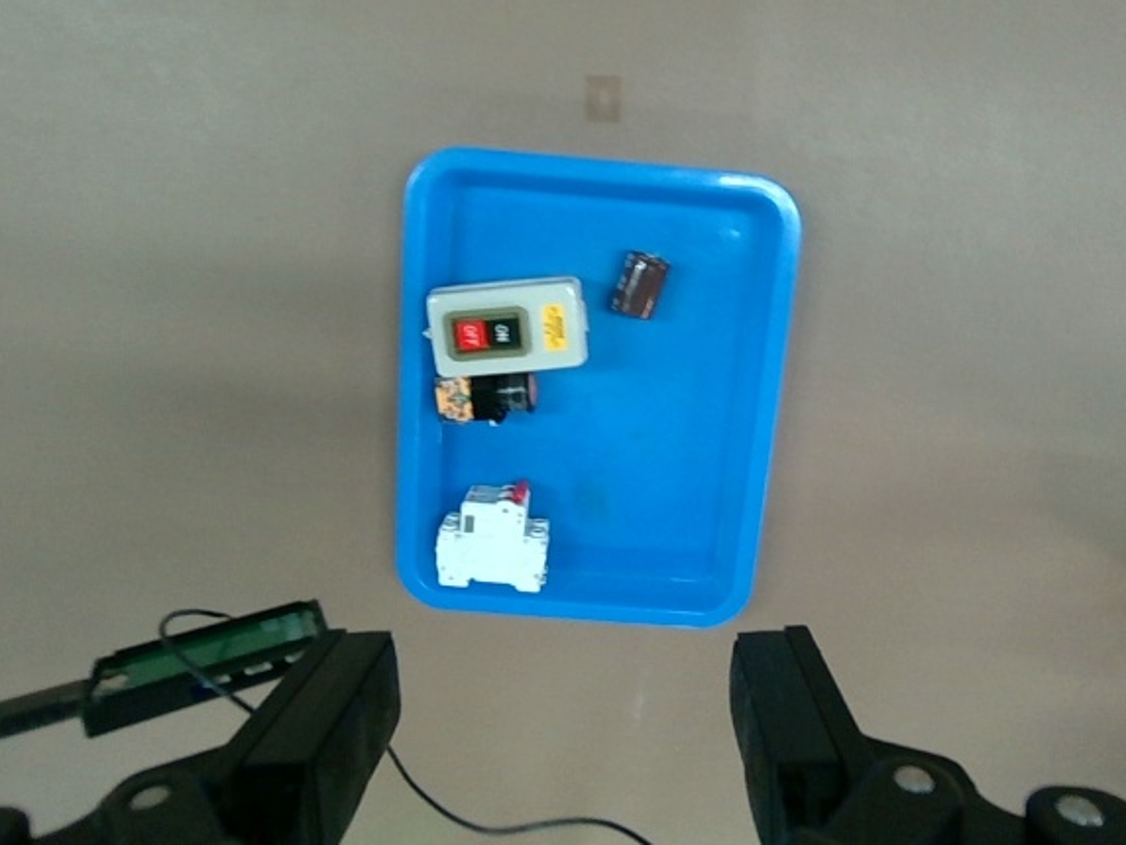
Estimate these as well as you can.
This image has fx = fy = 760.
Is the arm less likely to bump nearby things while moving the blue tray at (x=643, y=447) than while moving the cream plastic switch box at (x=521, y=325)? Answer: no
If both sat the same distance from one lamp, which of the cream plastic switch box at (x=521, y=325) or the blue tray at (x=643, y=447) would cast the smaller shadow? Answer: the cream plastic switch box
